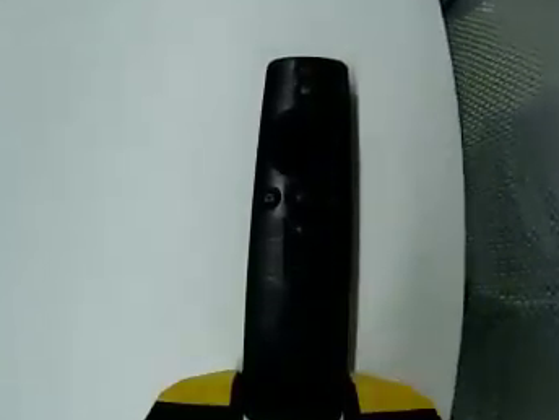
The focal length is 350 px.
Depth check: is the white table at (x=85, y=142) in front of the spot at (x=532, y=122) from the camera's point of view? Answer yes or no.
No
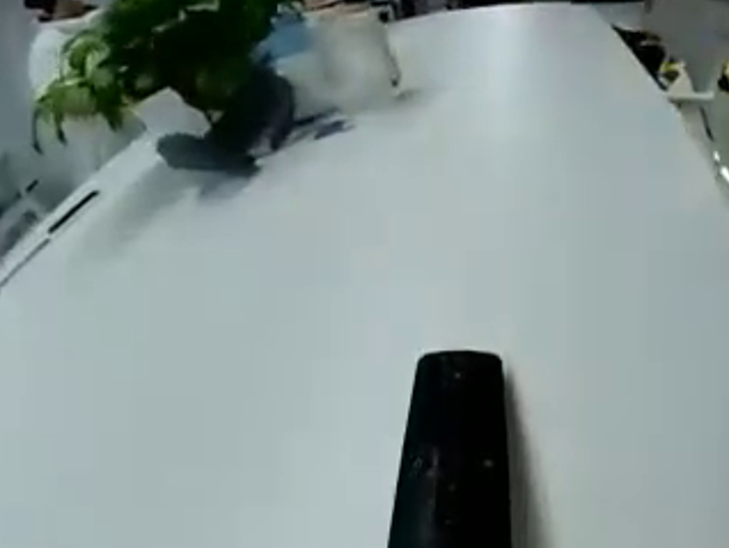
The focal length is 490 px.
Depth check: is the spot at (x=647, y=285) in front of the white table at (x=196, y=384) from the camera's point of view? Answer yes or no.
Yes
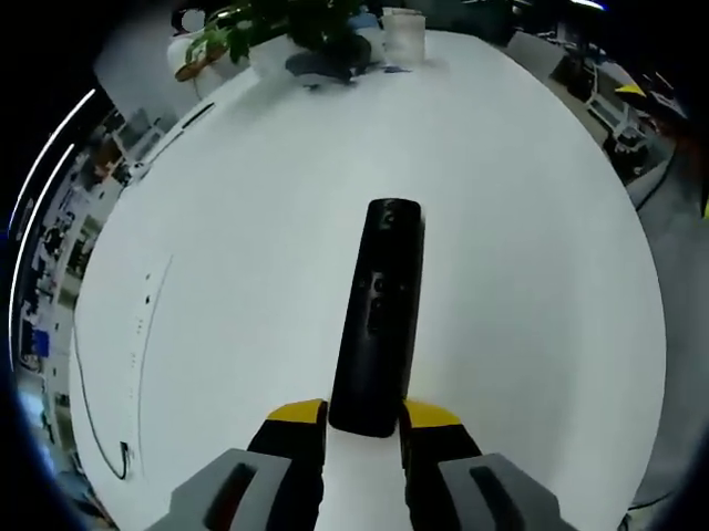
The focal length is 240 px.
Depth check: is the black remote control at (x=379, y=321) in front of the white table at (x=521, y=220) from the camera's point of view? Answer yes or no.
Yes
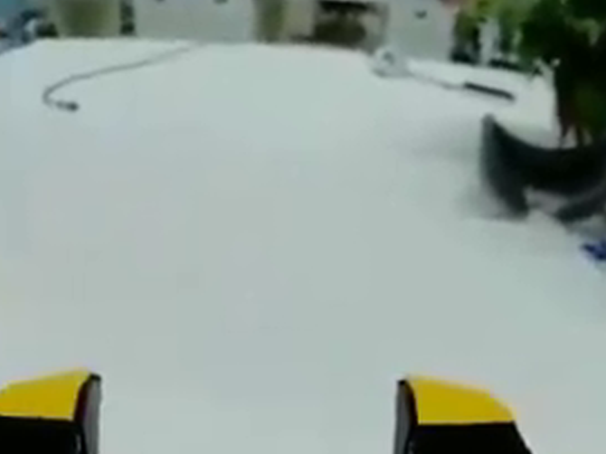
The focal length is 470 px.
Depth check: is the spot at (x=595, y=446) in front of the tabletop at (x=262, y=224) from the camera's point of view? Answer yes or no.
Yes
